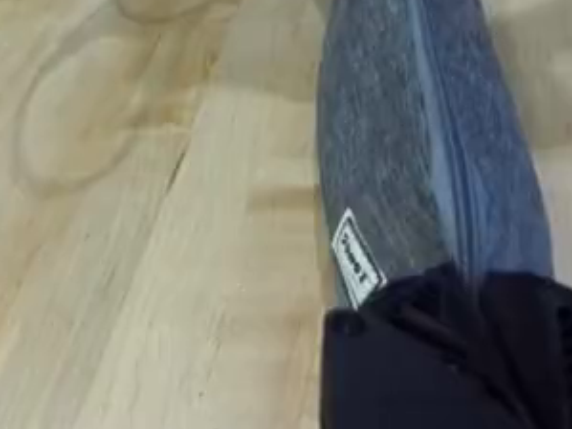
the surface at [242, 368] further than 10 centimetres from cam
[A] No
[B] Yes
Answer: [B]
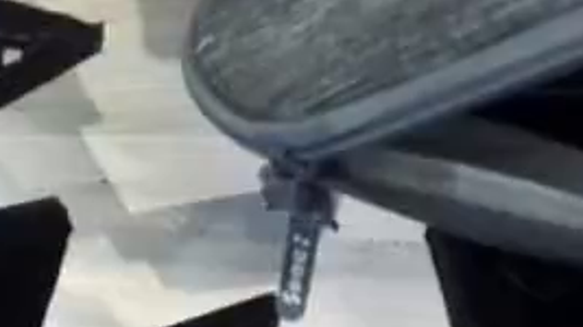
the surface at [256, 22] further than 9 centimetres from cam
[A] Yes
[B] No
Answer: [A]
